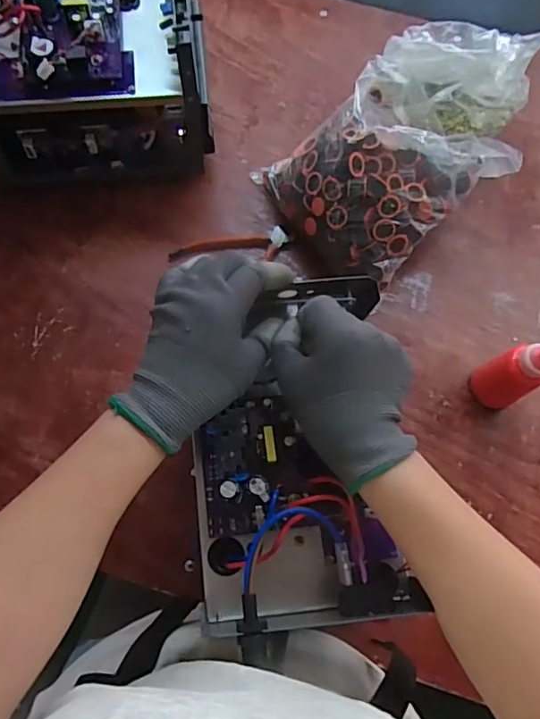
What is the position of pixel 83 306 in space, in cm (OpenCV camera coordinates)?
(-20.3, -5.7, 57.8)

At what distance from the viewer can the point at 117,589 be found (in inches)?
27.69

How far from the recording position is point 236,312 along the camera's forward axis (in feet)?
1.145

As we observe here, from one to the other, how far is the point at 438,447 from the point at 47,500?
0.393m

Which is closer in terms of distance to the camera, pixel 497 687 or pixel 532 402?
pixel 497 687

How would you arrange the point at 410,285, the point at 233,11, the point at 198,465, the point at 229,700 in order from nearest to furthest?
the point at 229,700, the point at 198,465, the point at 410,285, the point at 233,11

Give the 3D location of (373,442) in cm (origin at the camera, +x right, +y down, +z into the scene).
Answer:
(6.3, 5.1, 33.7)

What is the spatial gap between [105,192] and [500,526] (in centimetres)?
55.3

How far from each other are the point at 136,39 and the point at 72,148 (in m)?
0.132

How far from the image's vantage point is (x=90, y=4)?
0.536 meters

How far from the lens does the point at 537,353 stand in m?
0.491

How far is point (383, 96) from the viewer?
1.930ft

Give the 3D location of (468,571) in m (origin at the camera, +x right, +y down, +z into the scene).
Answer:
(0.113, 0.121, 0.317)

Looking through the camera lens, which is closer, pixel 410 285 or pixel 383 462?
pixel 383 462

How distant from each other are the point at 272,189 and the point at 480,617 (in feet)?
1.589

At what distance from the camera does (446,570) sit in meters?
0.322

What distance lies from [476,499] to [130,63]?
55.1 centimetres

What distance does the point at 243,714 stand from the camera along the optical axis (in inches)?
9.17

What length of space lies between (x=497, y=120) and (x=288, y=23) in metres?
0.317

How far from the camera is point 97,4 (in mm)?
539

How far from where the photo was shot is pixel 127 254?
60.7 cm

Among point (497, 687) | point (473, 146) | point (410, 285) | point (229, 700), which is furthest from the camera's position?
point (410, 285)

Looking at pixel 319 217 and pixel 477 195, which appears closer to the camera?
pixel 319 217
